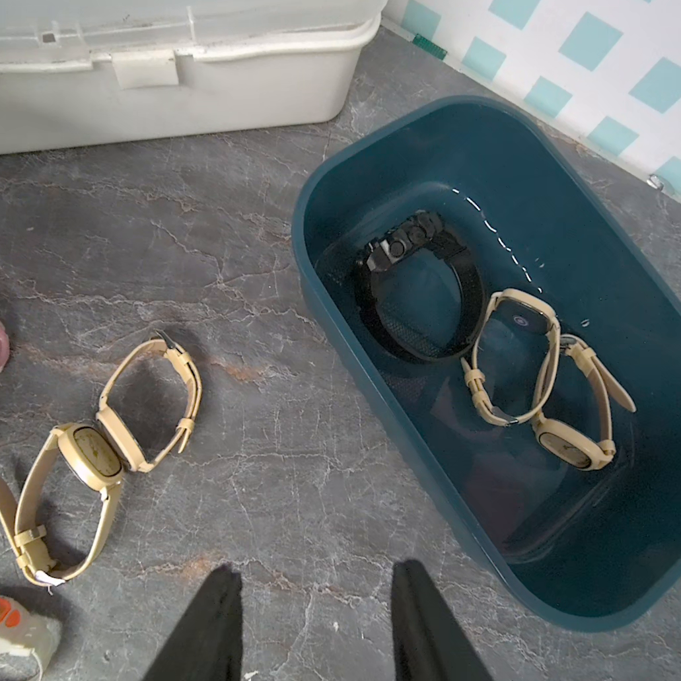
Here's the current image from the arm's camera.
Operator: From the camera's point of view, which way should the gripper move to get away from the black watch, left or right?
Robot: Left.
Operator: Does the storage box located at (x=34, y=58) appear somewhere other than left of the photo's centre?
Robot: No.
